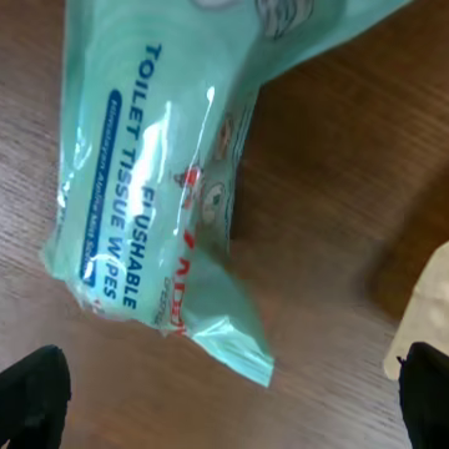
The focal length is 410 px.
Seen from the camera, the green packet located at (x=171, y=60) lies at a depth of 0.079 meters.
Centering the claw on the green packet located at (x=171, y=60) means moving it 0.013 meters left and 0.066 meters up.
